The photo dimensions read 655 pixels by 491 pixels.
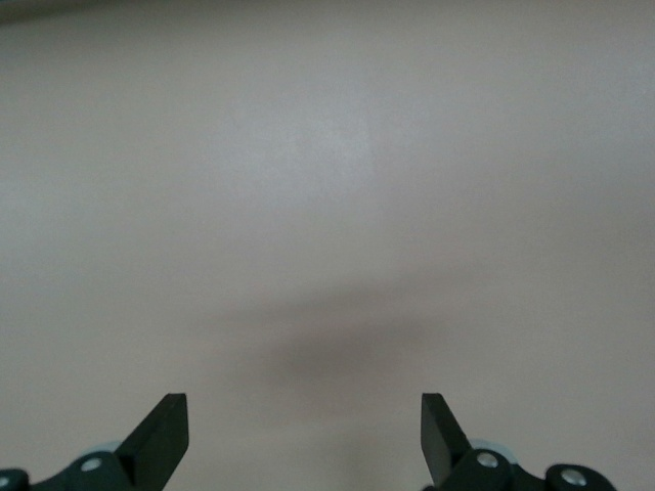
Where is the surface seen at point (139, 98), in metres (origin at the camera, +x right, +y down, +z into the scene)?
(-0.279, -0.221, 0.575)

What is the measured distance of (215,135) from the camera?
1.908 ft

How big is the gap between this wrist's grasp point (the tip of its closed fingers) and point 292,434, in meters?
0.534

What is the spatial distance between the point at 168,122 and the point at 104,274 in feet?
0.828

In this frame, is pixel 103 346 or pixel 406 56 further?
pixel 103 346

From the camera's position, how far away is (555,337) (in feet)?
2.039

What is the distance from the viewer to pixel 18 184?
0.589 m

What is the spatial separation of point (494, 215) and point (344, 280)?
248 mm

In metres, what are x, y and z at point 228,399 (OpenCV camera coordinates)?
(-0.163, 0.240, 0.633)

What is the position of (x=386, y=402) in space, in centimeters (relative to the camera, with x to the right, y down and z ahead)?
(8.9, 24.5, 63.4)

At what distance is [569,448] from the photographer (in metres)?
0.644

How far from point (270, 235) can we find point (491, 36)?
17.02 inches

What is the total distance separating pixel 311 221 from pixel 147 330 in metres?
0.309

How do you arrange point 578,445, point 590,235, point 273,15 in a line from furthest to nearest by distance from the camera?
point 578,445 → point 590,235 → point 273,15

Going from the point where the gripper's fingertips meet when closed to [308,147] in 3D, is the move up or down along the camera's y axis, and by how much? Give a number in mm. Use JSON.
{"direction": "up", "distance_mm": 213}

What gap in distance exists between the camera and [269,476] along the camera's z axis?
0.650 metres

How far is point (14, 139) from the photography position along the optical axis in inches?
22.88

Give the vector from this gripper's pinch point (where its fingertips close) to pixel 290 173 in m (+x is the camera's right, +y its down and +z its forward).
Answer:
(-0.050, -0.176, 0.425)

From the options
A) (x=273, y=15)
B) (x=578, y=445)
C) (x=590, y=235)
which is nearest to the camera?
(x=273, y=15)

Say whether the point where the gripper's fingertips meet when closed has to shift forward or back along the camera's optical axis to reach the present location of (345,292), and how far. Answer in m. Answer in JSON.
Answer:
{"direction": "forward", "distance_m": 0.448}

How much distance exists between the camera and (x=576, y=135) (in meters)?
0.583

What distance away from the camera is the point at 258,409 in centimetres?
63.5

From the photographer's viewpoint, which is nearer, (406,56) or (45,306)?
(406,56)

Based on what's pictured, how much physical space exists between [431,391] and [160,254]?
0.476 meters

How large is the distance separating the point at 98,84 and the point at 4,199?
0.227 meters

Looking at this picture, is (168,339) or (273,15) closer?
(273,15)

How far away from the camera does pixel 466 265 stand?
1.993 feet
